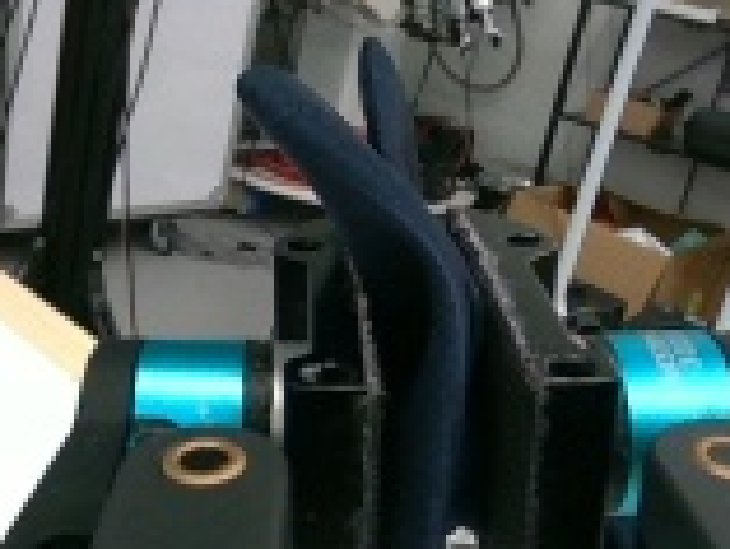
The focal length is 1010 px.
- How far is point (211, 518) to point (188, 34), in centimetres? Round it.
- 258 centimetres
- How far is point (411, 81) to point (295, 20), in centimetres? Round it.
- 57 centimetres
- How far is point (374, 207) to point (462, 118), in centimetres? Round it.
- 368 centimetres
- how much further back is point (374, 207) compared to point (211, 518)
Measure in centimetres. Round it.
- 3 centimetres
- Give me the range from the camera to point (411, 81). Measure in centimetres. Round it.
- 366 centimetres
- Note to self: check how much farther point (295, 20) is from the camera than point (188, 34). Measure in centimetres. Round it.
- 74 centimetres
